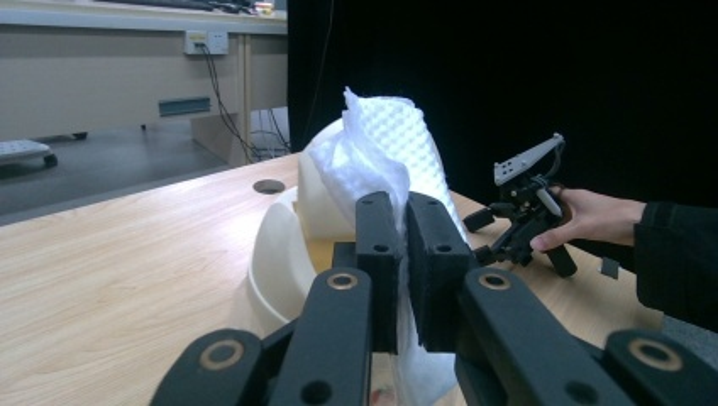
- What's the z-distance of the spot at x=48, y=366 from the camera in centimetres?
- Maybe 28.8 centimetres.
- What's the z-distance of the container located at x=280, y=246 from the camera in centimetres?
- Maybe 18.6 centimetres.
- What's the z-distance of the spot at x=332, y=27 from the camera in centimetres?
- Maybe 143.6 centimetres.
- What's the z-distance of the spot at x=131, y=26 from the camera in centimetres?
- Maybe 128.2 centimetres.
